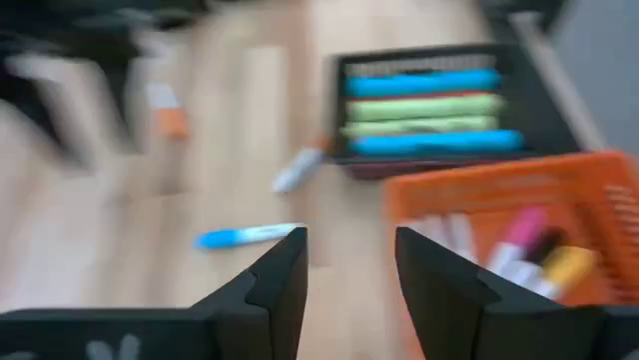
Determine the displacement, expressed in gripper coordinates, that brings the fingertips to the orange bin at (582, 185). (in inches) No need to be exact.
right by 7 inches, down by 1 inch, forward by 4 inches
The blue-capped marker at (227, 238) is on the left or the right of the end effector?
left
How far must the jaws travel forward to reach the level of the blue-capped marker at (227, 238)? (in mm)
136 millimeters
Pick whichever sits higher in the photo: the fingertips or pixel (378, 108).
pixel (378, 108)
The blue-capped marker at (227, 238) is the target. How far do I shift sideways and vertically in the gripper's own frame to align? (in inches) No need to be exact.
left by 3 inches, down by 3 inches
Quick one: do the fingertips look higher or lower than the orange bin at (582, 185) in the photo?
lower
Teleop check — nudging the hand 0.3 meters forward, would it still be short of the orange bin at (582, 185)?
no
